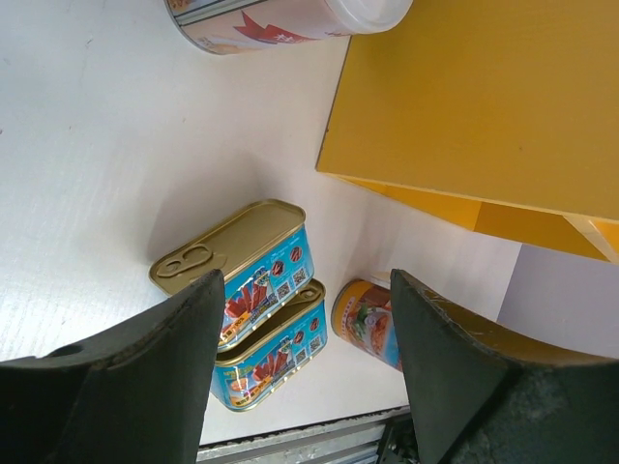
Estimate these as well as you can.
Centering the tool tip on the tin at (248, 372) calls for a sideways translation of 39 mm left.
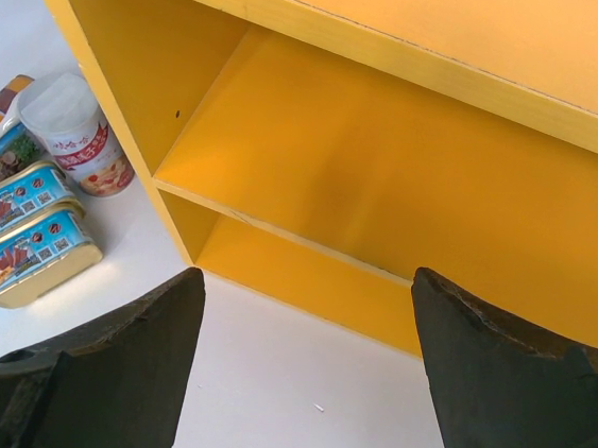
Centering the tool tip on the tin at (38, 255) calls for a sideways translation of 244 mm left.
